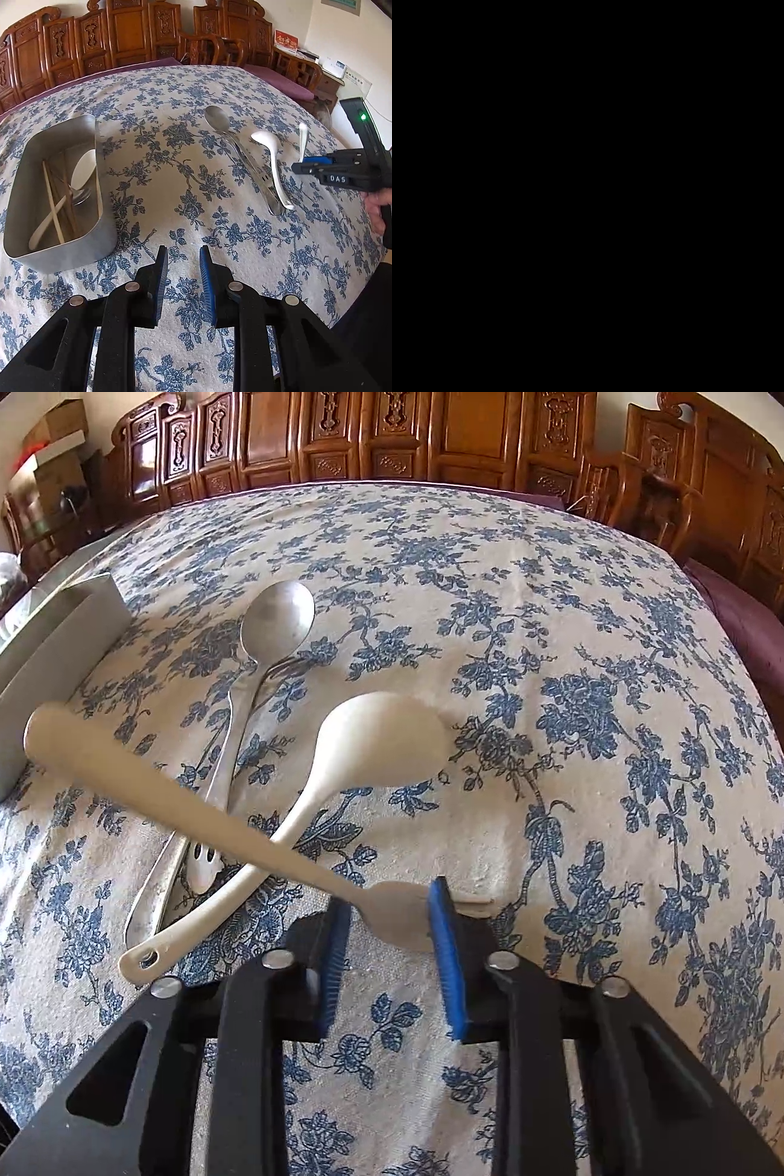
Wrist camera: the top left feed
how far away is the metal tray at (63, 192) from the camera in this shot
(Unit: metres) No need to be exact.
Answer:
0.20 metres.
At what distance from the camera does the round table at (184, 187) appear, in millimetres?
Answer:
226 millimetres.
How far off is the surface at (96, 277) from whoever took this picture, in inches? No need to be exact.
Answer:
6 inches.
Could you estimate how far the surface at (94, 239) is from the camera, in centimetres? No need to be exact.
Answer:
13 centimetres.
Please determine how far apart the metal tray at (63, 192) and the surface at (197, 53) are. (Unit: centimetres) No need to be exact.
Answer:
99 centimetres.
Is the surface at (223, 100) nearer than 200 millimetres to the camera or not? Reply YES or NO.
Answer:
NO.
